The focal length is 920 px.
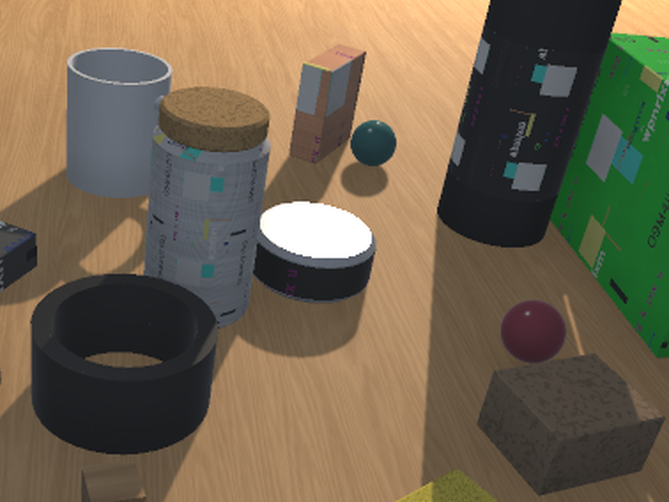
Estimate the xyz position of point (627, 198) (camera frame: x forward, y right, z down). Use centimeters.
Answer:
(67.0, 20.5, -3.6)

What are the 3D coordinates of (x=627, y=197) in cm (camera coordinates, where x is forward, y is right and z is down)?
(67.1, 20.5, -3.8)

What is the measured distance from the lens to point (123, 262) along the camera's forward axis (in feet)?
2.027

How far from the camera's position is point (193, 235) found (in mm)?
524

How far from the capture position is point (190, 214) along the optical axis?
20.37 inches

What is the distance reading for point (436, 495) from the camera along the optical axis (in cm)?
43.2

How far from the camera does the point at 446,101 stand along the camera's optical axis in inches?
39.24

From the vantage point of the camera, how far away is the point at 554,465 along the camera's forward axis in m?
0.479

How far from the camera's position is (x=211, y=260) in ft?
1.749

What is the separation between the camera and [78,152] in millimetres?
684

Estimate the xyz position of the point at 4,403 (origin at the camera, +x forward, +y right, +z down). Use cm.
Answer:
(47.7, -17.5, 8.1)

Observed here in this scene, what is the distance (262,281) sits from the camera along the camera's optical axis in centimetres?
61.6
